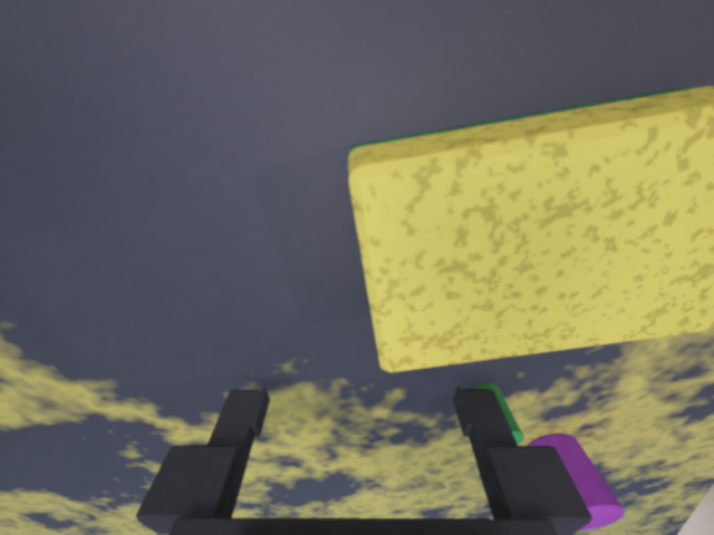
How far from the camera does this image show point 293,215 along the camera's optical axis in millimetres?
92

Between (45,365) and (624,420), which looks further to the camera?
(624,420)

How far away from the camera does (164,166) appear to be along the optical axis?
3.25 inches

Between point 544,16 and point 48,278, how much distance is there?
0.175 m

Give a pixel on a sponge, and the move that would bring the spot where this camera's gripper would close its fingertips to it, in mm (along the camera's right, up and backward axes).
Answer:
(539, 230), offset (38, 64, 63)

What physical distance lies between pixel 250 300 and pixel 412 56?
96 mm

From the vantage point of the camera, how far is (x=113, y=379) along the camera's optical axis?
131 mm

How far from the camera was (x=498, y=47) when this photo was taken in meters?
0.070

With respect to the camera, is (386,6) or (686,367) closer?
(386,6)

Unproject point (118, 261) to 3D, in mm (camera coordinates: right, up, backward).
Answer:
(-85, 2, -99)

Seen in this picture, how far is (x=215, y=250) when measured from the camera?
0.098 m

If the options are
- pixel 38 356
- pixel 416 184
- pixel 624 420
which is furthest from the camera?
pixel 624 420

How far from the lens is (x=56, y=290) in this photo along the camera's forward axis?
10.4cm

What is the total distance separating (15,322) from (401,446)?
0.651ft

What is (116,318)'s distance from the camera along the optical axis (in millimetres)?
112

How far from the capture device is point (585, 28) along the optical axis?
0.227 ft

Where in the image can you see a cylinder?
(585, 479)

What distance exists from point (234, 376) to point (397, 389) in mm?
81

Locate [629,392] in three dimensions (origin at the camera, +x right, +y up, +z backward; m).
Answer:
(0.150, -0.069, -0.151)
